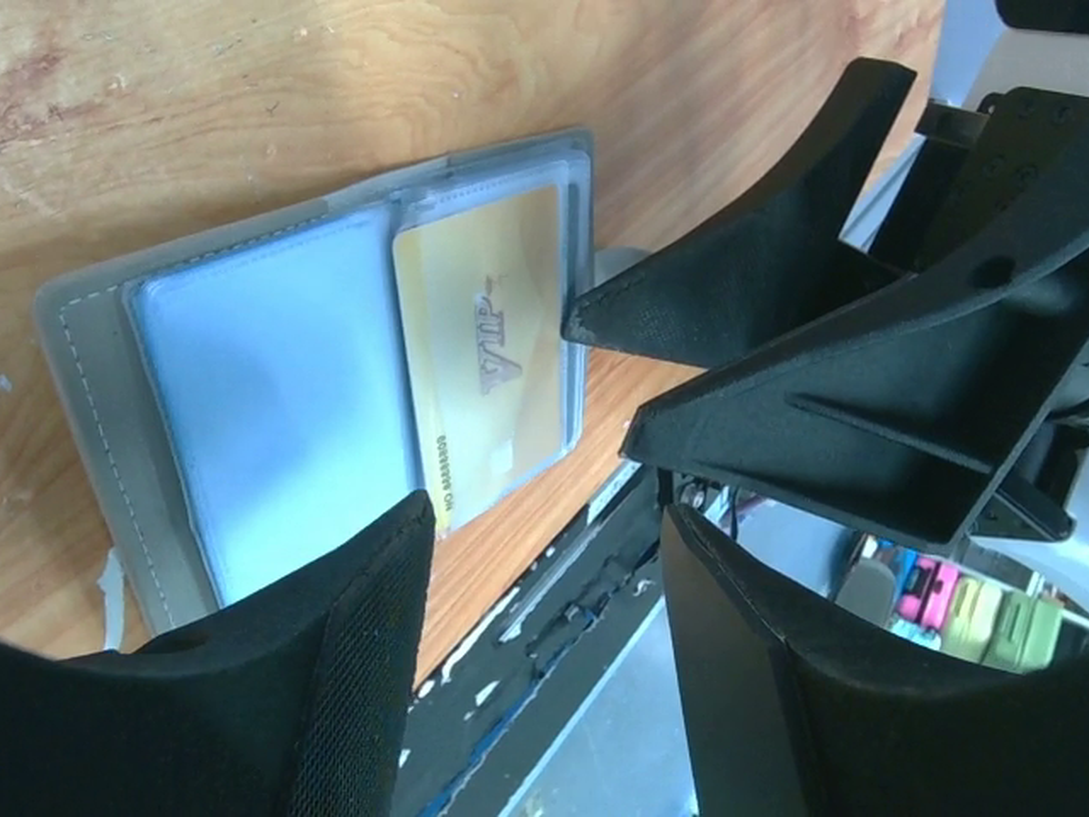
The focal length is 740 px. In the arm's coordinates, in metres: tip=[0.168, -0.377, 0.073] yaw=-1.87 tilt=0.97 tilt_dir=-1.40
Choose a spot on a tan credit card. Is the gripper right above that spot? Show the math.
Tan credit card: pixel (477, 262)
Where the gripper would land: (381, 428)
Error right in the image: about 0.031 m
Error up in the image: about 0.035 m
Image right, in the arm's axes = (cos(yaw), sin(yaw)) = (cos(-1.87), sin(-1.87)) = (-0.295, -0.956)
Image up, in the arm's axes = (-sin(yaw), cos(yaw)) = (0.956, -0.295)
Move = error right * image right + error up * image up = 0.031 * (-0.295, -0.956) + 0.035 * (0.956, -0.295) = (0.024, -0.040) m
Goal = tip + move = (0.168, -0.377) + (0.024, -0.040) = (0.192, -0.417) m
Length of the move = sqrt(0.024^2 + (-0.040)^2) = 0.047 m
Lined up (within 0.02 m)? 0.047 >= 0.02, so no
